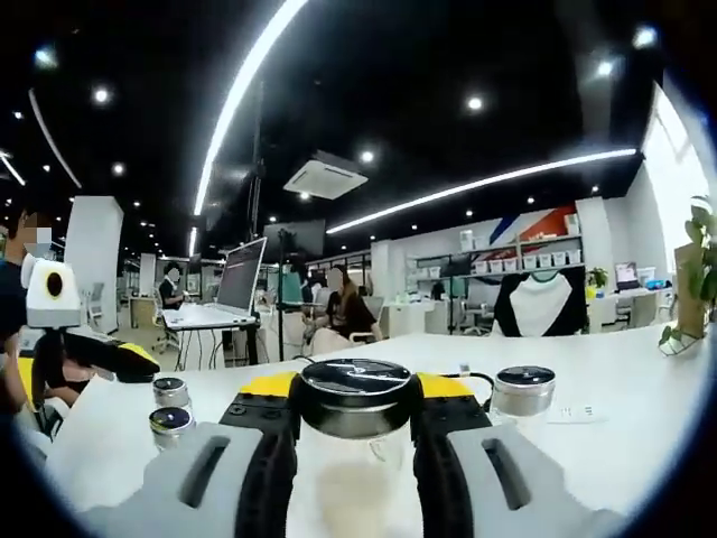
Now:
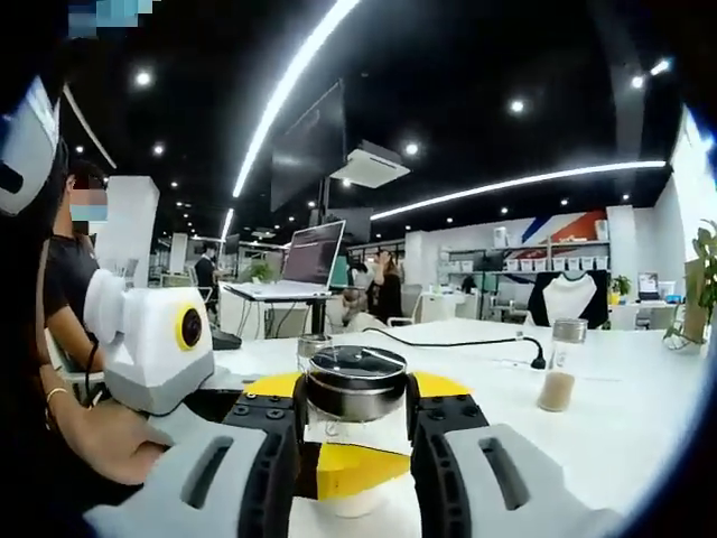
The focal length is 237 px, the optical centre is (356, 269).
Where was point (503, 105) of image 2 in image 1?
[461, 104]
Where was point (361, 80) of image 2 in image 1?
[314, 87]
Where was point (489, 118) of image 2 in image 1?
[448, 119]
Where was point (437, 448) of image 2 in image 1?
on the gripper
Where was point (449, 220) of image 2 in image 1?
[414, 227]
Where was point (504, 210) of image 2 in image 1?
[469, 212]
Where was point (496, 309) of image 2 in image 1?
[469, 313]
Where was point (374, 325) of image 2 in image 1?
[336, 342]
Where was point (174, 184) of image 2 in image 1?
[136, 203]
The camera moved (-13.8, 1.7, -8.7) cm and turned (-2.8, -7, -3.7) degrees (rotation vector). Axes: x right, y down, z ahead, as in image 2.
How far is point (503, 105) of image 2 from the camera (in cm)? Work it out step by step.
In image 1: (461, 104)
Lens distortion: too large to triangulate
Depth by eye ≈ 188.1 cm
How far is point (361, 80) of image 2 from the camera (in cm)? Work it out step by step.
In image 1: (314, 87)
Lens distortion: too large to triangulate
Depth by eye ≈ 192.6 cm
